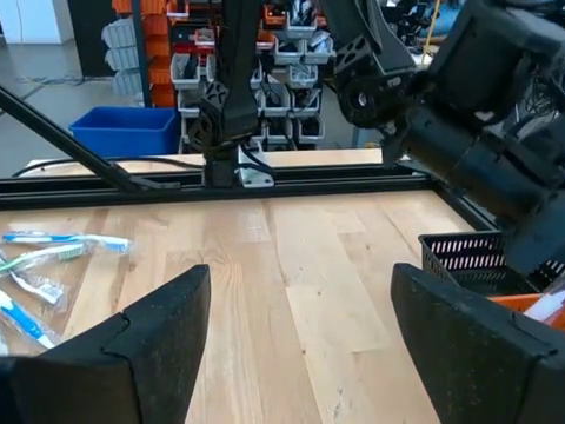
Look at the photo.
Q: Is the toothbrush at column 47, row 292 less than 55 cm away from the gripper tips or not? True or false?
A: True.
